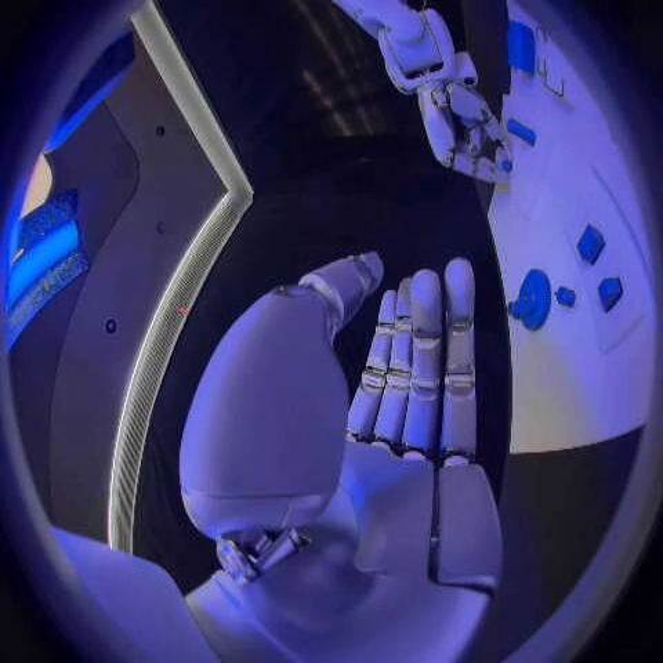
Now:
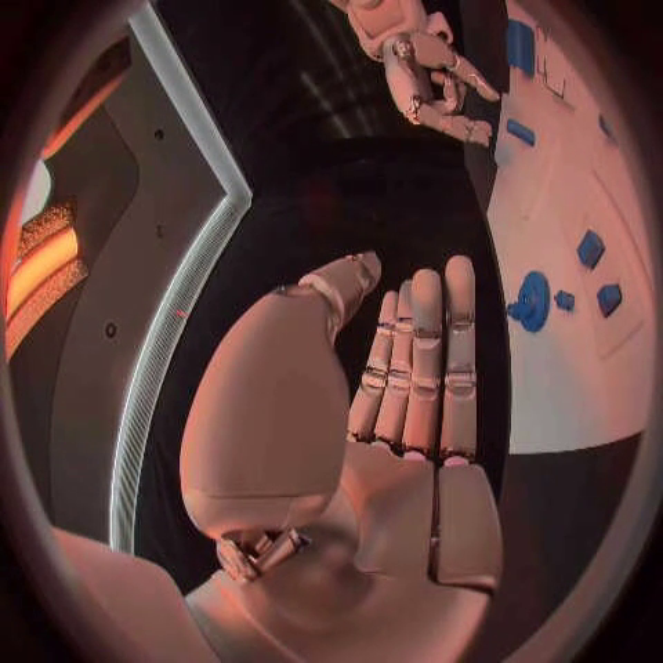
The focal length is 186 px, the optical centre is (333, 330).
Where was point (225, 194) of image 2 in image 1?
[226, 191]
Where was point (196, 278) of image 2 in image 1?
[196, 275]
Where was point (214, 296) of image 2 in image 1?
[214, 294]
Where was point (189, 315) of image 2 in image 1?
[189, 312]
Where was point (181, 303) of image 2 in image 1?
[181, 300]
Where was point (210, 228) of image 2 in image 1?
[210, 226]
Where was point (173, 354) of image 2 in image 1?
[173, 351]
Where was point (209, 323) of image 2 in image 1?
[209, 321]
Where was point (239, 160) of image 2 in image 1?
[240, 158]
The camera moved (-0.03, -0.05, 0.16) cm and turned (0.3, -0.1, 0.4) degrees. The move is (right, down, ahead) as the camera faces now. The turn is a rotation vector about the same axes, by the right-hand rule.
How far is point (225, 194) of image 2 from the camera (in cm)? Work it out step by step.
Same point in image 1: (226, 191)
Lens distortion: too large to triangulate
Depth ≈ 128.4 cm
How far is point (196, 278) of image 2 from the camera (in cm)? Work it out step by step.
Same point in image 1: (196, 275)
Lens distortion: too large to triangulate
Depth ≈ 116.4 cm
